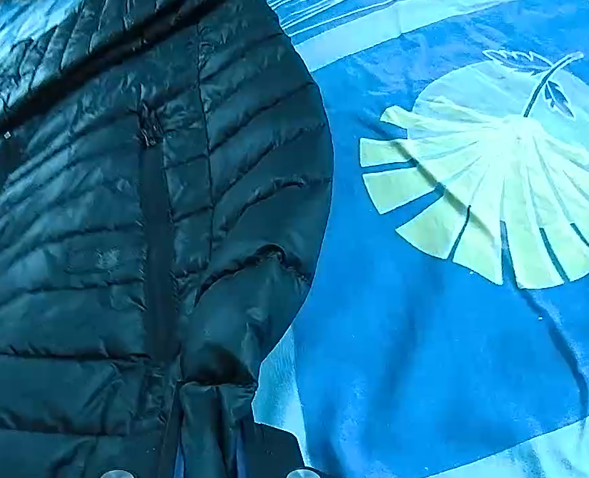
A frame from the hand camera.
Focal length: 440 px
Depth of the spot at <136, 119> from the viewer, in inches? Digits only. 10.4
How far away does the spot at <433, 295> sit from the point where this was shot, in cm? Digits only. 15.0
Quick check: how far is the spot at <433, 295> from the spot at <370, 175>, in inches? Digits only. 2.5
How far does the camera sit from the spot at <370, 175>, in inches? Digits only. 7.5
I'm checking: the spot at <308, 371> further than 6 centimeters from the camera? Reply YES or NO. YES
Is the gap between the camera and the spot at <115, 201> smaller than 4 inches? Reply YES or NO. NO
